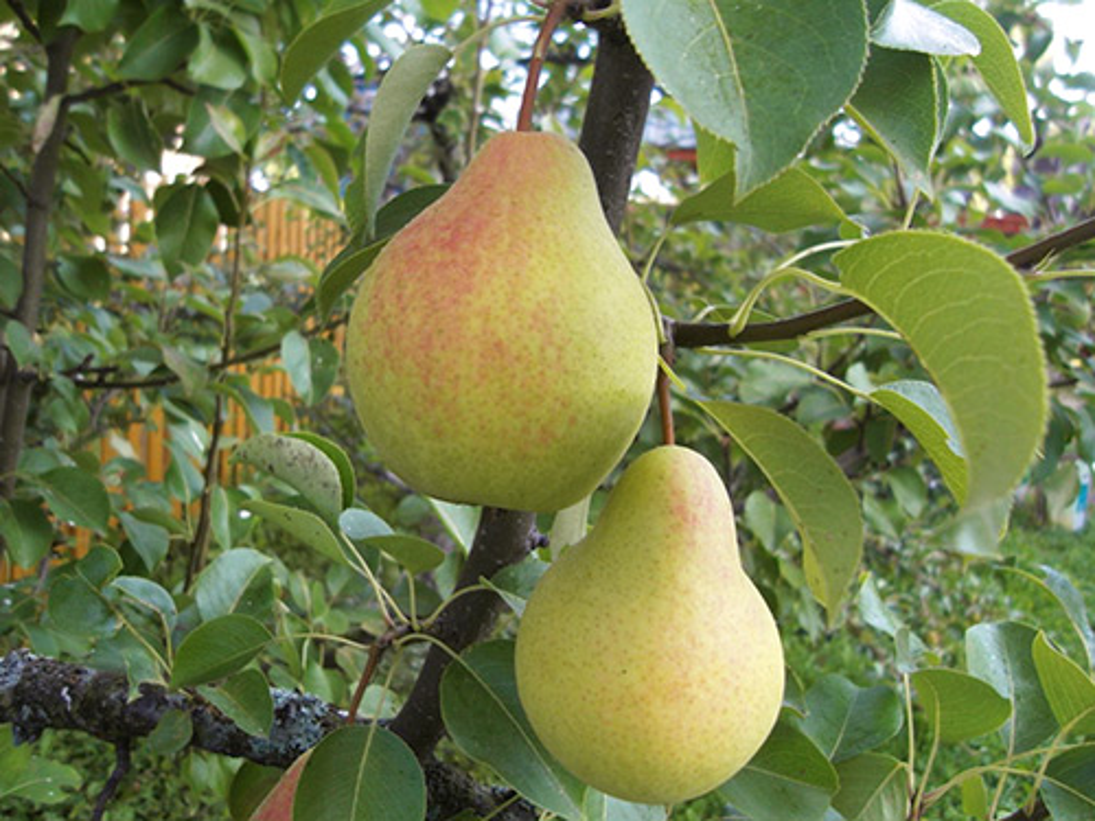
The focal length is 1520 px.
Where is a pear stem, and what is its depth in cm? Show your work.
Position in the image: (666, 395)
Endpoints: (666, 340), (666, 443)
Apparent size = 443 - 340 = 103 px
Physical size ≈ 3.0 cm
Distance = focal length · physical size / apparent size = 1520 · 3.0 / 103 = 44.3 cm
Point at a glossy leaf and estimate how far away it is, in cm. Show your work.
Position in the image: (962, 344)
Endpoints: (903, 233), (1026, 467)
Apparent size = √((1026 - 903)² + (467 - 233)²) = 264 px
Physical size ≈ 5.8 cm
Distance = focal length · physical size / apparent size = 1520 · 5.8 / 264 = 33.4 cm
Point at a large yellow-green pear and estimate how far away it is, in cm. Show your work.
Position in the image: (504, 336)
Endpoints: (482, 502), (531, 134)
Apparent size = √((531 - 482)² + (502 - 134)²) = 371 px
Physical size ≈ 9.0 cm
Distance = focal length · physical size / apparent size = 1520 · 9.0 / 371 = 36.9 cm
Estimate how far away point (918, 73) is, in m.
0.400
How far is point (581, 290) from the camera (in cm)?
37.0
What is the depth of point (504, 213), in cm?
38.7
